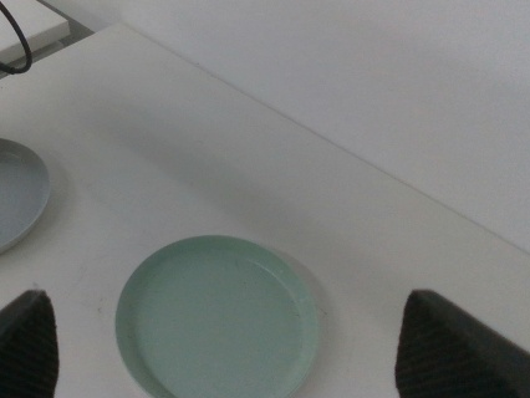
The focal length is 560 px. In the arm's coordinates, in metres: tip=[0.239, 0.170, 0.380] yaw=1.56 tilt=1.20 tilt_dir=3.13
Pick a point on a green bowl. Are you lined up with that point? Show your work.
Green bowl: at (218, 321)
Going straight down, the gripper lands: below the image
Gap right in the image ≈ 0.017 m
Gap up in the image ≈ 0.249 m
Image right, in the arm's axes = (cos(yaw), sin(yaw)) = (cos(1.56), sin(1.56)) = (0.011, 1.000)
Image up, in the arm's axes = (-sin(yaw), cos(yaw)) = (-1.000, 0.011)
Move = gap right × image right + gap up × image up = 0.017 × (0.011, 1.000) + 0.249 × (-1.000, 0.011) = (-0.249, 0.020) m
Goal = tip + move = (0.239, 0.170) + (-0.249, 0.020) = (-0.010, 0.190) m
Length of the move = √((-0.249)² + 0.020²) = 0.250 m
Lined up (within 0.02 m)? 0.250 ≥ 0.02, so no
